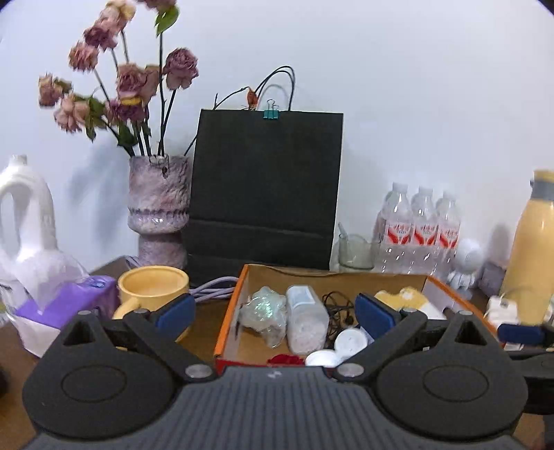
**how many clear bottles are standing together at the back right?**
three bottles

**distance from camera to the matt black paper bag at <267, 190>, in centimeters? Answer in JSON.**
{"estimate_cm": 42.4}

**Measure how far the point at <187, 97> and the point at <347, 256> are from each other. Give it in centimeters. Answer in JSON.**
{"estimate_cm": 49.2}

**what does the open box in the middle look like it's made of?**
it looks like it's made of cardboard.

**How far apart, point to point, are the point at <237, 357> and the matt black paper bag at <267, 190>, in centimeters? Answer in JSON.**
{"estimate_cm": 26.2}

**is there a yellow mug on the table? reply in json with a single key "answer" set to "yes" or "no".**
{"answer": "yes"}

